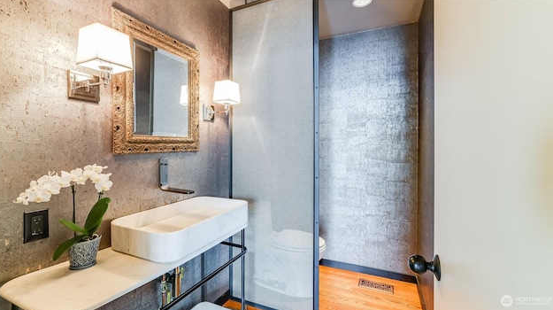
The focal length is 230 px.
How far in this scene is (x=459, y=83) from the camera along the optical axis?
1.82 feet

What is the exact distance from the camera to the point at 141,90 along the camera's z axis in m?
1.37

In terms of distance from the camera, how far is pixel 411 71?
2.33m

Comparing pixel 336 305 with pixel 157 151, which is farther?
pixel 336 305

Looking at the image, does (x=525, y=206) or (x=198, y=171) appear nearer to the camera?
(x=525, y=206)

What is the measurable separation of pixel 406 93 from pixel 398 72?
232 mm

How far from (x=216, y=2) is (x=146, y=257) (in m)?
1.91

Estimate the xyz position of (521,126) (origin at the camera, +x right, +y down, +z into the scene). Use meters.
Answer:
(0.34, -0.04, 0.32)

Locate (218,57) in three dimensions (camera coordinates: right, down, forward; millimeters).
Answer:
(-476, -810, 1951)

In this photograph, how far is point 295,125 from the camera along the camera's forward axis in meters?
1.75

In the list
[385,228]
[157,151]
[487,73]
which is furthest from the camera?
[385,228]

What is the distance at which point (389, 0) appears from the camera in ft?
6.59

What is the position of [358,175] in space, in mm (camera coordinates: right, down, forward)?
(891, 225, 2529)

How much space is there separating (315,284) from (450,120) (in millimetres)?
1500

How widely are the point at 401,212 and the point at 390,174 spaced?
1.27ft

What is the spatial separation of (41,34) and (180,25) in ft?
2.69

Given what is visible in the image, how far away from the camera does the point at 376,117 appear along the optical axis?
2447 mm

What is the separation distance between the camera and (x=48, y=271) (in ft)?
3.12

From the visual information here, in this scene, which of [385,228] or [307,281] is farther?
[385,228]

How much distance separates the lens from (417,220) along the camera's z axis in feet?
7.56

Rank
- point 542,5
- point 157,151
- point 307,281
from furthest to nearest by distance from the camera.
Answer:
point 307,281, point 157,151, point 542,5

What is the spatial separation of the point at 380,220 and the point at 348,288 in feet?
2.46

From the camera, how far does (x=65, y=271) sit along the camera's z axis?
948mm
